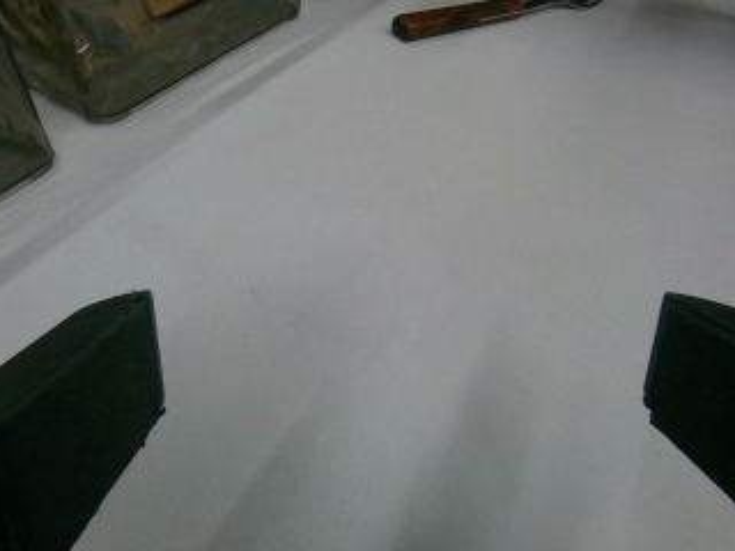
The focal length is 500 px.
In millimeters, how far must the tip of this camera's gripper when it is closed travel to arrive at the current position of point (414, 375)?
42

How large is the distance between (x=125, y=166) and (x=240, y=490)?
133 mm

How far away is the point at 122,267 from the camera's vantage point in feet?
0.520

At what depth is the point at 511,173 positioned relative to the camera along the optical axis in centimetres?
21.7

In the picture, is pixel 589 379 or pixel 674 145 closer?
pixel 589 379

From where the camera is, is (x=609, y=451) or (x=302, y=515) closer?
(x=302, y=515)

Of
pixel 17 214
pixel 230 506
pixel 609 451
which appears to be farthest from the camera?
pixel 17 214

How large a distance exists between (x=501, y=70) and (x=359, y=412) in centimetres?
22.1

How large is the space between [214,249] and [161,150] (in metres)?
0.059

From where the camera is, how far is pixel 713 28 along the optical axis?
1.171 feet

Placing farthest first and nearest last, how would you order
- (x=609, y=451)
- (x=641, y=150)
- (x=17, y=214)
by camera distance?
(x=641, y=150), (x=17, y=214), (x=609, y=451)

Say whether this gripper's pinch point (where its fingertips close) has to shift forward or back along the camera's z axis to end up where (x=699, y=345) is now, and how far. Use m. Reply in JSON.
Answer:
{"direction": "back", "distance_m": 0.037}

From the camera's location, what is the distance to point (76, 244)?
0.533 feet

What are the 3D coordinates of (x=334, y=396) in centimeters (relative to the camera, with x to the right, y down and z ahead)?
(-0.9, 3.4, 14.0)

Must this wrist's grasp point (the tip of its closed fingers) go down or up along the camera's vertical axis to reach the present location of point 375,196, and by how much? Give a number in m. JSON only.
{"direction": "up", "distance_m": 0.038}

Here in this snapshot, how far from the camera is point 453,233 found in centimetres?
18.8

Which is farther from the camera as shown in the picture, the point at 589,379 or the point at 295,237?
the point at 295,237

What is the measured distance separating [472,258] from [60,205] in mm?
148

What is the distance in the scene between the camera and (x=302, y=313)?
0.513 ft

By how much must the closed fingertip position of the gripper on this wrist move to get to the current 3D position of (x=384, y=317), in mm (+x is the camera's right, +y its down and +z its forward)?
(-3, 7, 47)

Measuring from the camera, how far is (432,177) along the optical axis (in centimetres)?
20.8

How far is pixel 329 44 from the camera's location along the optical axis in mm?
272

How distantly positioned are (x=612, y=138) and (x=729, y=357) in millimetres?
202

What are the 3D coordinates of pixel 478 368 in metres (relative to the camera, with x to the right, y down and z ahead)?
(0.034, 0.028, 0.152)

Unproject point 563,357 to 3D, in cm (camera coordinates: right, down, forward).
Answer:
(6.2, 2.6, 15.8)

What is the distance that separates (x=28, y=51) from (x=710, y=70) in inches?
14.53

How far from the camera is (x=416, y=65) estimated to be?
0.269m
